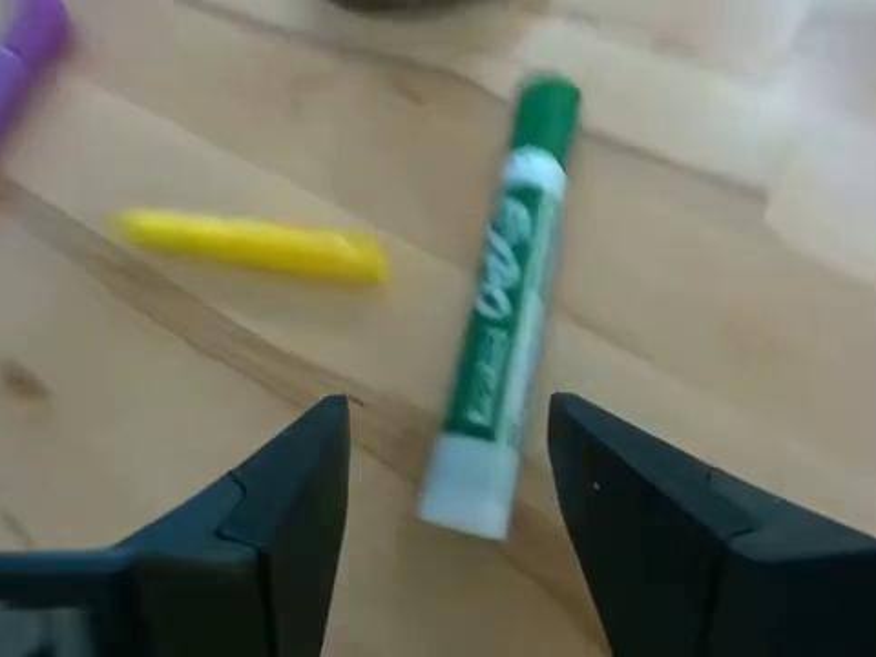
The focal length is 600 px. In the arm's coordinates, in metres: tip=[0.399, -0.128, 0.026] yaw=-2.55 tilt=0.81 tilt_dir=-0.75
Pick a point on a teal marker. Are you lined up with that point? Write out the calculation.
Teal marker: pixel (469, 486)
Spot straight below the gripper: (472, 446)
Offset right in the picture: about -0.001 m
Offset up in the picture: about -0.007 m
Picture right, in the arm's axes = (cos(yaw), sin(yaw)) = (cos(-2.55), sin(-2.55)) = (-0.830, -0.558)
Picture up, in the arm's axes = (-sin(yaw), cos(yaw)) = (0.558, -0.830)
Move = offset right * picture right + offset up * picture up = -0.001 * (-0.830, -0.558) + (-0.007) * (0.558, -0.830) = (-0.003, 0.006) m
Target = tip + move = (0.399, -0.128) + (-0.003, 0.006) = (0.396, -0.122) m
Distance to move = sqrt((-0.003)^2 + 0.006^2) = 0.007 m
Lined up (within 0.02 m)? 0.007 < 0.02, so yes
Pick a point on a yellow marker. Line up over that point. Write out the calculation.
Yellow marker: pixel (307, 252)
Spot straight below the gripper: (472, 446)
Offset right in the picture: about -0.043 m
Offset up in the picture: about 0.055 m
Picture right, in the arm's axes = (cos(yaw), sin(yaw)) = (cos(-2.55), sin(-2.55)) = (-0.830, -0.558)
Picture up, in the arm's axes = (-sin(yaw), cos(yaw)) = (0.558, -0.830)
Move = offset right * picture right + offset up * picture up = -0.043 * (-0.830, -0.558) + 0.055 * (0.558, -0.830) = (0.066, -0.022) m
Target = tip + move = (0.399, -0.128) + (0.066, -0.022) = (0.465, -0.150) m
Distance to move = sqrt(0.066^2 + (-0.022)^2) = 0.070 m
Lined up to begin with (within 0.02 m)? 0.070 >= 0.02, so no
